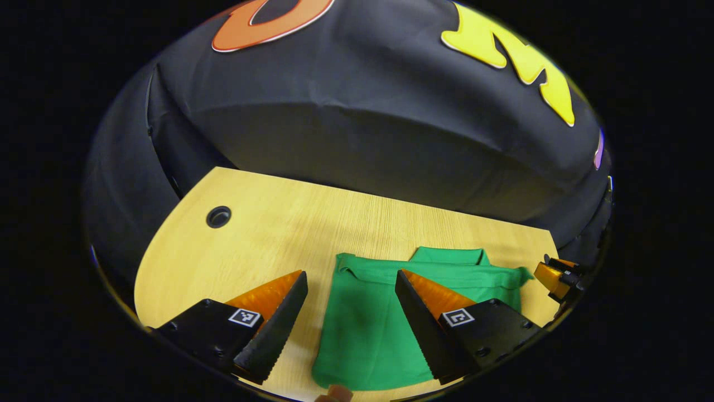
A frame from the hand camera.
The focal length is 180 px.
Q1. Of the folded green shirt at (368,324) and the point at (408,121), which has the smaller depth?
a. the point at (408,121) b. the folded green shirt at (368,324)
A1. b. the folded green shirt at (368,324)

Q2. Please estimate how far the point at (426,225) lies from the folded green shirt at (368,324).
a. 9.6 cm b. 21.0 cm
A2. b. 21.0 cm

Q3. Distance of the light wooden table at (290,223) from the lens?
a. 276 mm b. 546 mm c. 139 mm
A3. a. 276 mm

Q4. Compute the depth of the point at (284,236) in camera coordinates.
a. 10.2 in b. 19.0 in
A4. a. 10.2 in

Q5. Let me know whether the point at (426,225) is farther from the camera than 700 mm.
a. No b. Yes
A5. a. No

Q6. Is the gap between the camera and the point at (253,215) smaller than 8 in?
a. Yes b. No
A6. b. No

